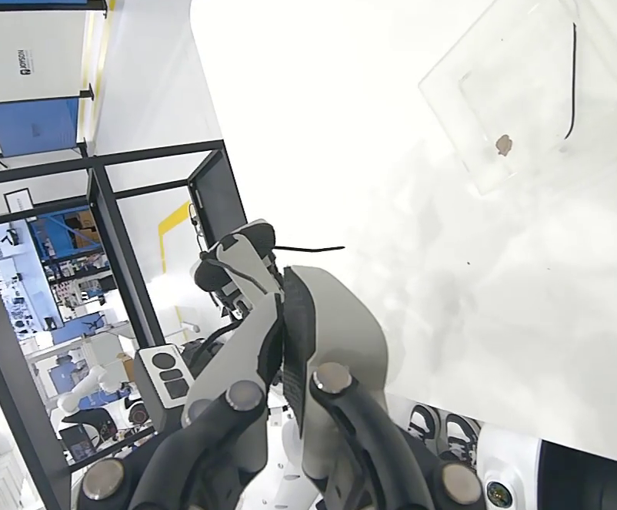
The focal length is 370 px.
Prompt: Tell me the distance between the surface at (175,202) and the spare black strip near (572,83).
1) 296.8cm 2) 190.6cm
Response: 1) 296.8cm

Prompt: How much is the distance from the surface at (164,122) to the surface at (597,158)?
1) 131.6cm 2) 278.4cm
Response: 2) 278.4cm

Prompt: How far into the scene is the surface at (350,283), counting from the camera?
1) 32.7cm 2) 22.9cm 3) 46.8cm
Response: 3) 46.8cm

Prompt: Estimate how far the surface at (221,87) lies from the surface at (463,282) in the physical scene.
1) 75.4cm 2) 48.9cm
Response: 2) 48.9cm

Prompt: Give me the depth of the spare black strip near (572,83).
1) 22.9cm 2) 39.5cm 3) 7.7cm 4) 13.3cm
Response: 1) 22.9cm

